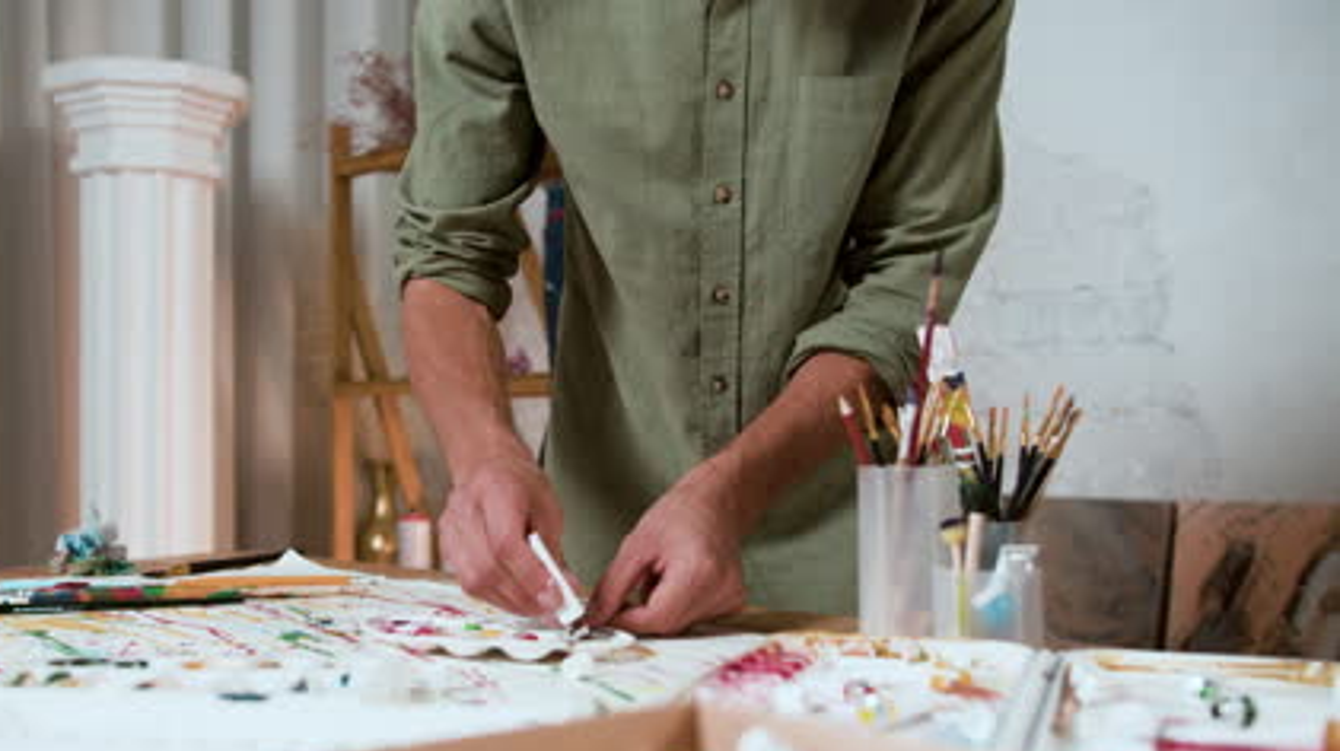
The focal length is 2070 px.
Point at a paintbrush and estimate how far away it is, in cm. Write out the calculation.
Position in the image: (927, 348)
Edges: (911, 459), (940, 252)
Apparent size = sqrt((940 - 911)**2 + (459 - 252)**2) = 209 px
Real size ~ 17.8 cm
Distance from the camera = focal length * real size / apparent size = 2070 * 17.8 / 209 = 176.3 cm
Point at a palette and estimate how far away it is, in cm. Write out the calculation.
Position in the image: (883, 682)
Edges: (705, 679), (1020, 688)
Apparent size = sqrt((1020 - 705)**2 + (688 - 679)**2) = 315 px
Real size ~ 23.7 cm
Distance from the camera = focal length * real size / apparent size = 2070 * 23.7 / 315 = 155.7 cm
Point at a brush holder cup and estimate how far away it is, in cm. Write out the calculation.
Position in the image: (902, 545)
Edges: (889, 634), (911, 469)
Apparent size = sqrt((911 - 889)**2 + (634 - 469)**2) = 166 px
Real size ~ 14.4 cm
Distance from the camera = focal length * real size / apparent size = 2070 * 14.4 / 166 = 179.6 cm
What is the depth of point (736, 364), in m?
2.280
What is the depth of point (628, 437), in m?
2.392
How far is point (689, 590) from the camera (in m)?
1.796
